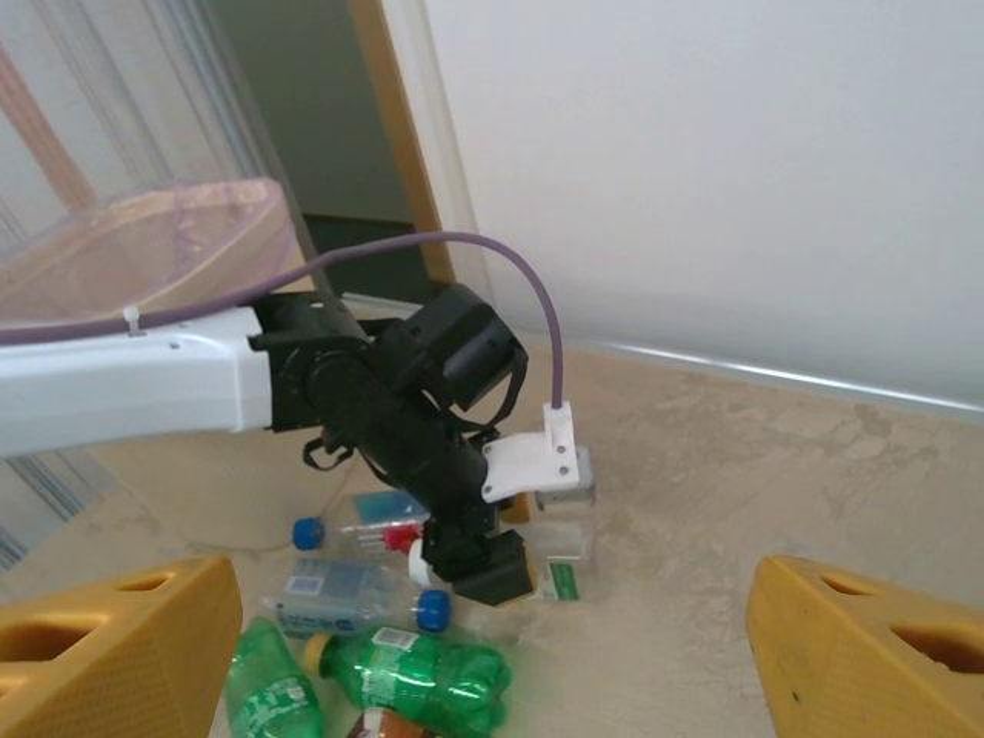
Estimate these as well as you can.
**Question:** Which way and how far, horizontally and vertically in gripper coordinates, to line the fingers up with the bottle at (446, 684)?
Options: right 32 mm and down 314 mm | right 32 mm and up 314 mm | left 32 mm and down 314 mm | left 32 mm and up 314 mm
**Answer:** left 32 mm and down 314 mm

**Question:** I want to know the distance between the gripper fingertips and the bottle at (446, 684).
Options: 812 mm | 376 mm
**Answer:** 376 mm

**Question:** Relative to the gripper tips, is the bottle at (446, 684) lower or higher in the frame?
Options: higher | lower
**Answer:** lower

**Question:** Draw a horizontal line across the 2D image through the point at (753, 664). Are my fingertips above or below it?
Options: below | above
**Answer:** above

